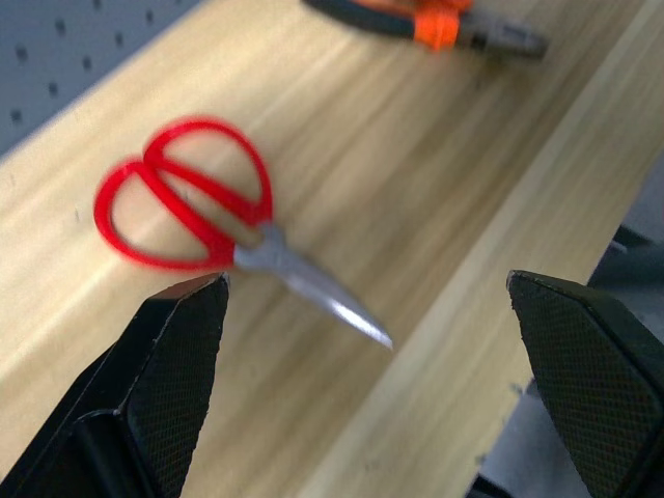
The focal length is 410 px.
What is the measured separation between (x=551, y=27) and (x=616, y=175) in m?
0.113

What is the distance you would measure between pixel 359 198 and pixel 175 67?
0.150 meters

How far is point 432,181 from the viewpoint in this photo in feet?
0.743

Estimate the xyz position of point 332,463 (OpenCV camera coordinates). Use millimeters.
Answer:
(0, 92, 177)

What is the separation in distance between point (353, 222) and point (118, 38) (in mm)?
191

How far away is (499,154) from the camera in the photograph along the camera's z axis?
0.762ft

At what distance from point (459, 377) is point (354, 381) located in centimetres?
4.8

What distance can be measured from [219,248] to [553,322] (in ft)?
0.516

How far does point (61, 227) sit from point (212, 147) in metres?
0.092

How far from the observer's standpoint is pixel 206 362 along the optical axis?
0.286 ft

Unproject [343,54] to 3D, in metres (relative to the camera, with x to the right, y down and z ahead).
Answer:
(0.008, -0.126, 0.261)

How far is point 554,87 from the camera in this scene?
0.249 meters

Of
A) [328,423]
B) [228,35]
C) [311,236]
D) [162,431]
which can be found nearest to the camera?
[162,431]

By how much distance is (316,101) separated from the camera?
9.77 inches

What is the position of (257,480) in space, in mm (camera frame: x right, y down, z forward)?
(-32, 98, 175)

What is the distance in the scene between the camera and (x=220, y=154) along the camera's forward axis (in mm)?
235

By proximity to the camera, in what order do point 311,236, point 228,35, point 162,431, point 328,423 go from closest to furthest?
1. point 162,431
2. point 328,423
3. point 311,236
4. point 228,35

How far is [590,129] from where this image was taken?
237 millimetres

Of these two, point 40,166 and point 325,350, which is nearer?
point 325,350

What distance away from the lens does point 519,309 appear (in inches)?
4.02

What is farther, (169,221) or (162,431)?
(169,221)

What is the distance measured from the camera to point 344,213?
0.723 feet

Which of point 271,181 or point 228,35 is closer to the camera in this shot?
point 271,181
